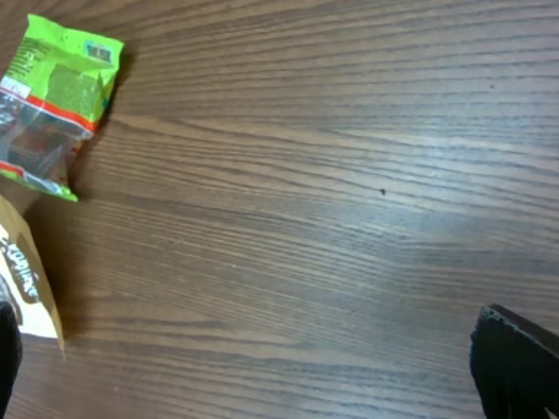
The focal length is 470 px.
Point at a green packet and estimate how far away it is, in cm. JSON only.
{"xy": [42, 116], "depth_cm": 44.5}
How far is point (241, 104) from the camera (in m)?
0.40
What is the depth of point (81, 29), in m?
0.47
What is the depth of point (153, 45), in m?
0.44
